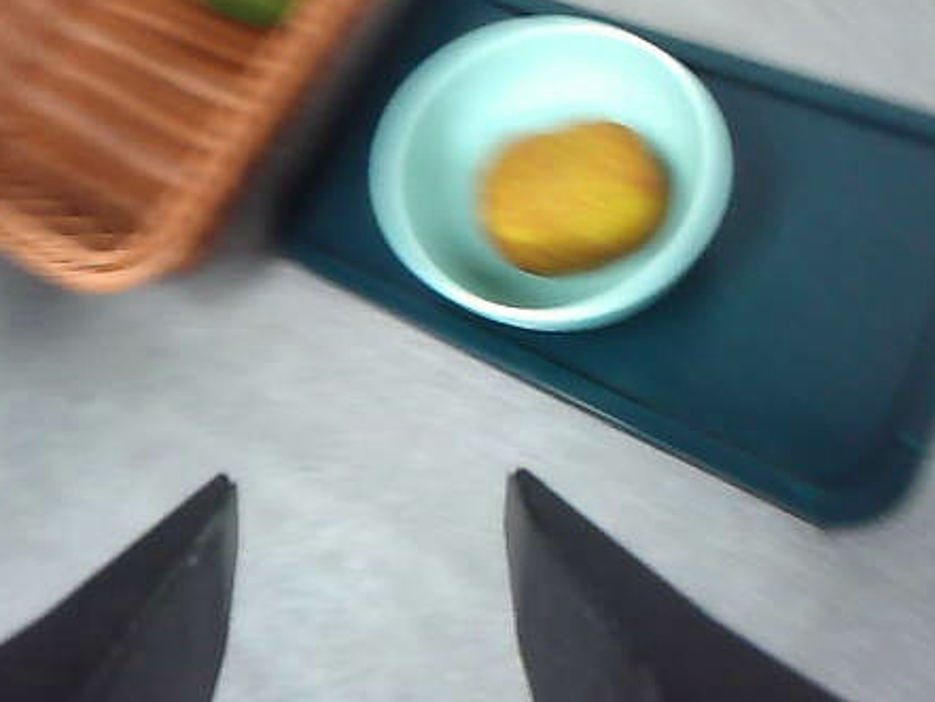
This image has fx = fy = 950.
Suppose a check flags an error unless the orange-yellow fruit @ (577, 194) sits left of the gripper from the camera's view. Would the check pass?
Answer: No.
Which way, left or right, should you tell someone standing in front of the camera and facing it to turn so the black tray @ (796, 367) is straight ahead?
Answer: Left.
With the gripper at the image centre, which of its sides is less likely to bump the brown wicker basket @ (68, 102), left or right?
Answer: Right.
